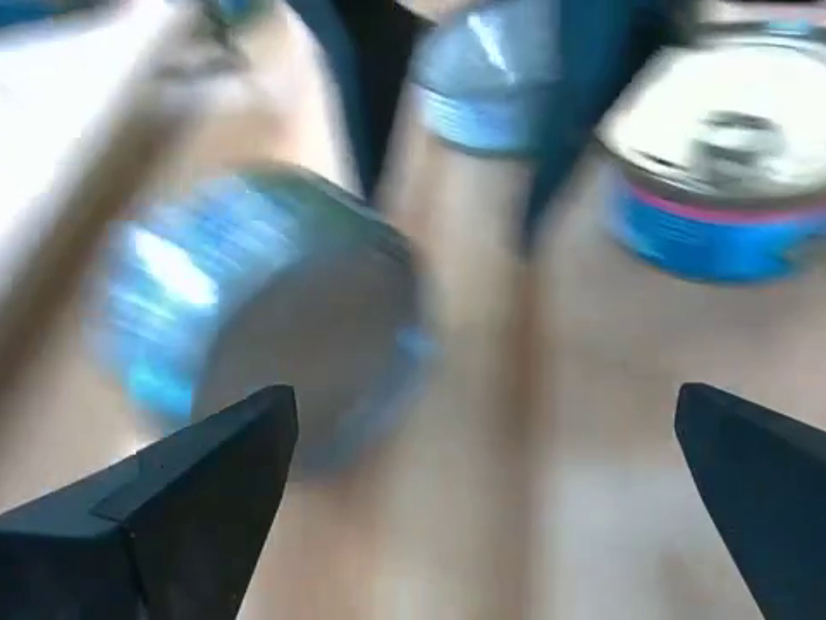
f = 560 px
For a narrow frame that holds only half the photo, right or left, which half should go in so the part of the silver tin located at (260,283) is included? Left.
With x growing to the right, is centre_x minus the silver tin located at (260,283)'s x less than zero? No.
